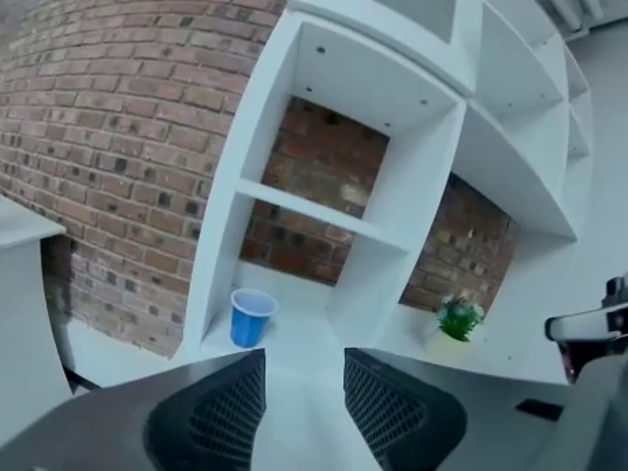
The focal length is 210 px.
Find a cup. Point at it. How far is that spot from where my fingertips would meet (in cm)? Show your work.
Where the fingertips would meet: at (321, 347), depth ≈ 11.0 cm
Cup: at (253, 315), depth ≈ 28.2 cm
Forward = object depth - fingertip depth = 28.2 - 11.0 = 17.2 cm
Right of the fingertips ≈ -8.4 cm
Down from the fingertips ≈ 3.7 cm
Straight-line distance = √(forward² + right² + down²) = √(17.2² + (-8.4)² + 3.7²) = 19.5 cm
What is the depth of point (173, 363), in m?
0.246
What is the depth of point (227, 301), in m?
0.428
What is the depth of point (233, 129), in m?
0.217
